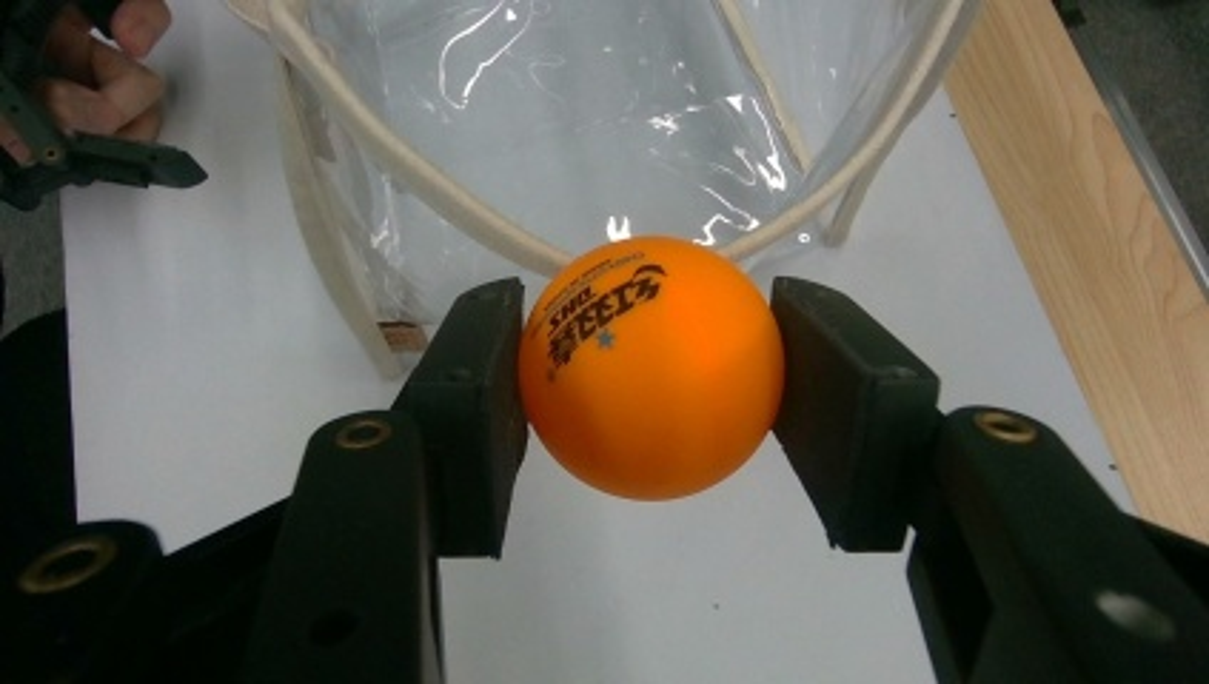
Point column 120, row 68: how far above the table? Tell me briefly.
Its height is 3.9 cm.
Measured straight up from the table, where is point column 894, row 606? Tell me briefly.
It's 0.0 cm up.
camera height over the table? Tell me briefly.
It's 30.7 cm up.
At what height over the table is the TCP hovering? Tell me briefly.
I'd estimate 19.6 cm.
